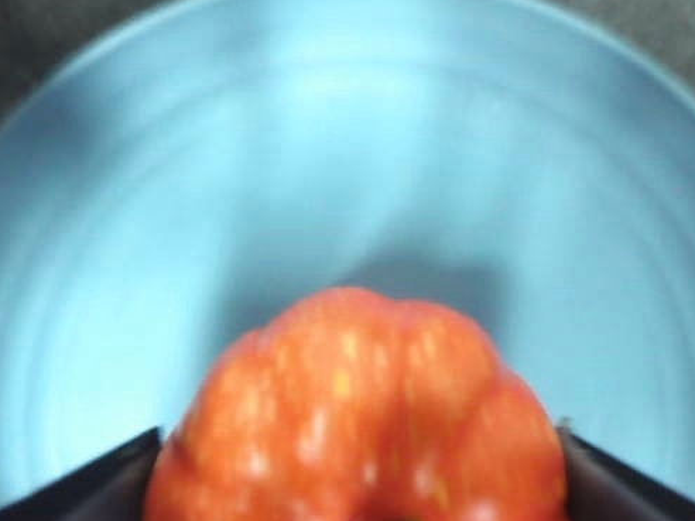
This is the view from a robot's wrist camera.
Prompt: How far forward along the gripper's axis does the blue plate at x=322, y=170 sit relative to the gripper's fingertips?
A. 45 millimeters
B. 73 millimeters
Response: A

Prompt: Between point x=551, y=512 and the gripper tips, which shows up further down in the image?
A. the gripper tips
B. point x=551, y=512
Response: B

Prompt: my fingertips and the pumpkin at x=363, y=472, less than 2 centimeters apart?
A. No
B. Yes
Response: A

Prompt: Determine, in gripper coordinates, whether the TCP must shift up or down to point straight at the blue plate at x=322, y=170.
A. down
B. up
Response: B

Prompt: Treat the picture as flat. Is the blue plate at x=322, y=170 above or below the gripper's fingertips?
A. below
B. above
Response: B

